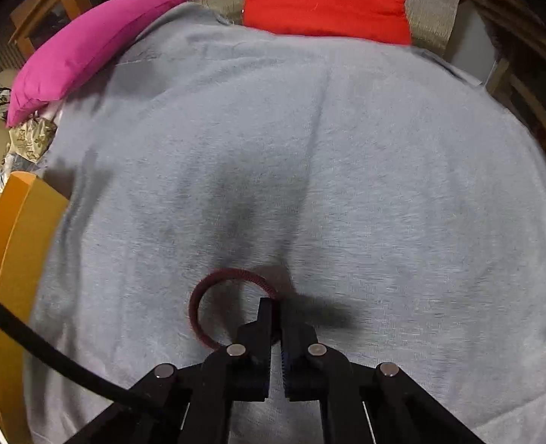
Distance of the spot at pixel (74, 269) from the lens (cm)?
15.7 cm
More than 6 cm between the camera and the spot at pixel (325, 273)?
yes
Could you estimate how far the spot at pixel (353, 228) is from the camera (cm)?
14.1 cm
what's the real distance the spot at pixel (353, 228) to the spot at pixel (74, 269)
Use cm.
24.1 cm
